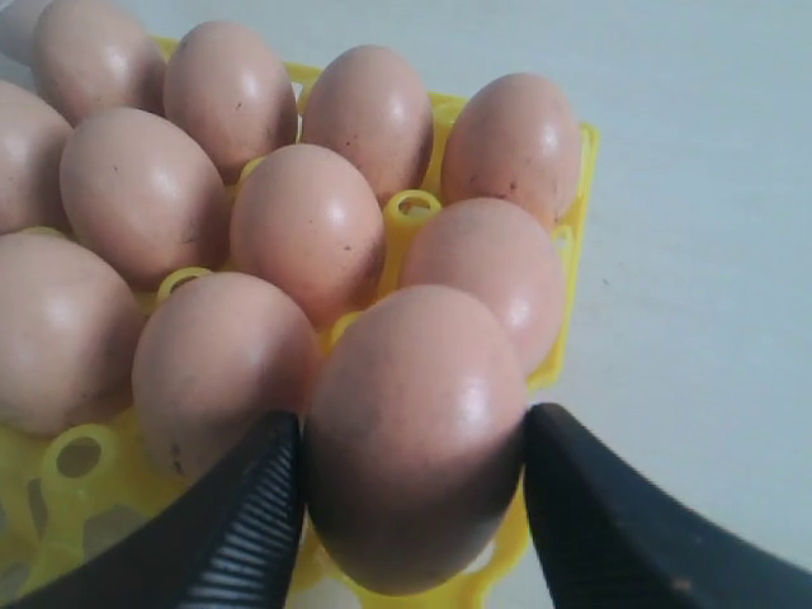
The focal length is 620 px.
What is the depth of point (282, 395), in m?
0.130
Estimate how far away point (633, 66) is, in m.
0.319
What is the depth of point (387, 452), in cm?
9.5
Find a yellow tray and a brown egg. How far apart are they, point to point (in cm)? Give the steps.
Yellow tray: pixel (78, 489), depth: about 13.2 cm
Brown egg: pixel (412, 428), depth: about 9.5 cm
Offset in the image plane: about 7.3 cm
Depth offset = 13.2 - 9.5 = 3.7 cm
Total distance = sqrt(offset in the image plane^2 + depth offset^2) = sqrt(7.3^2 + 3.7^2) = 8.2 cm
